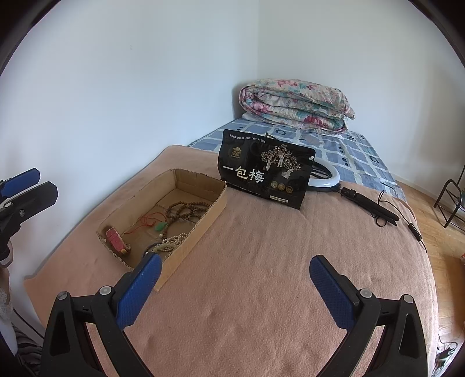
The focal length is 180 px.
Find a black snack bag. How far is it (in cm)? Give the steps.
Pixel: (273, 169)
Endpoints: (256, 194), (270, 137)
Span in the image = sqrt((270 - 256)**2 + (194 - 137)**2) = 59 px
Real span ~ 14.5 cm
Distance = focal length * real span / span in the image = 180 * 14.5 / 59 = 44.2 cm
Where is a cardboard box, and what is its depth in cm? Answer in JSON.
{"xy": [176, 185], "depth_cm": 46.3}
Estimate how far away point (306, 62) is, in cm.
105.4
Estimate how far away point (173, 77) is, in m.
0.542
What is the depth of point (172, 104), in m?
0.600
